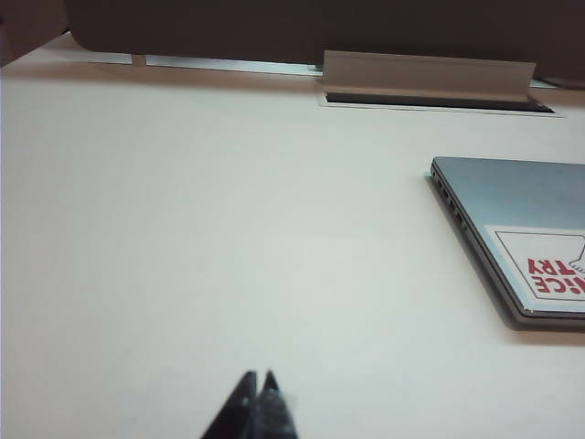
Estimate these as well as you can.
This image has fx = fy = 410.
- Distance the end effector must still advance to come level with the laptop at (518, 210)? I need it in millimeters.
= 274
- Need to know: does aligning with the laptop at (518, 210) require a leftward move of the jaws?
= No.
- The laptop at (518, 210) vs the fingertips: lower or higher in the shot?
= Higher.
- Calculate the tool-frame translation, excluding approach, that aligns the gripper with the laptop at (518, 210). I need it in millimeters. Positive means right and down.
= 206, 97
